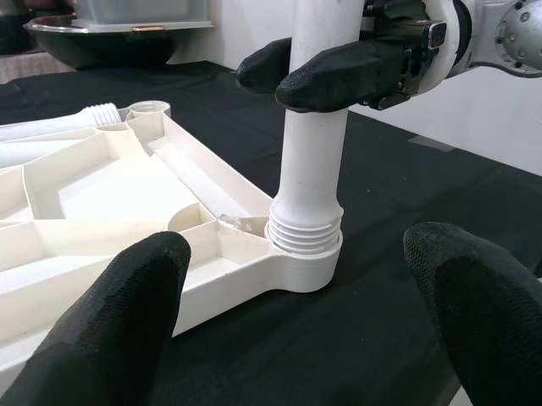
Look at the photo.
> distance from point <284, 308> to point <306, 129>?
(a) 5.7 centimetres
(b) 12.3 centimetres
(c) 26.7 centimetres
b
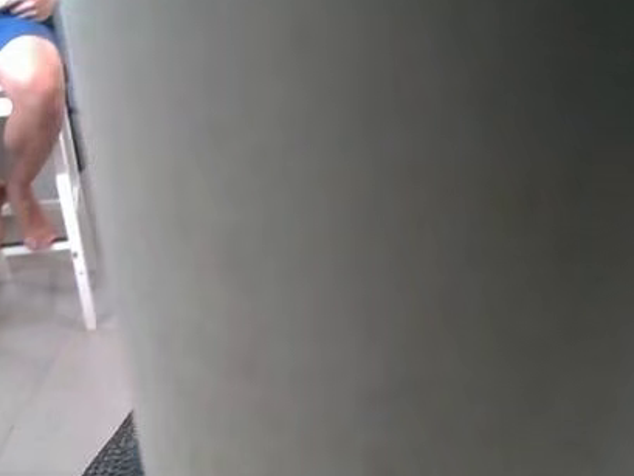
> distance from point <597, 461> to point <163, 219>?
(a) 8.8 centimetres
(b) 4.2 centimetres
b
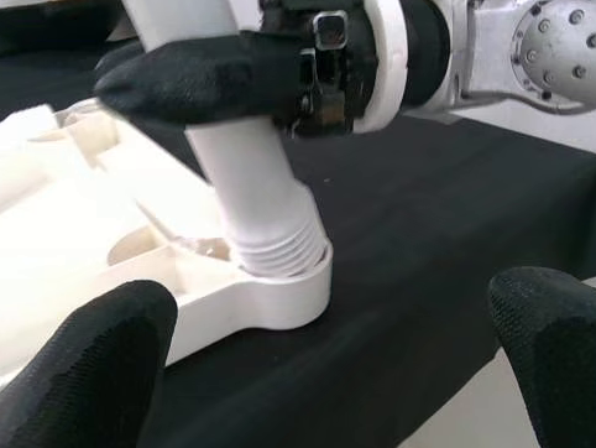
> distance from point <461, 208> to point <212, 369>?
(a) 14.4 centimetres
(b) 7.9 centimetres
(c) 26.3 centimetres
c
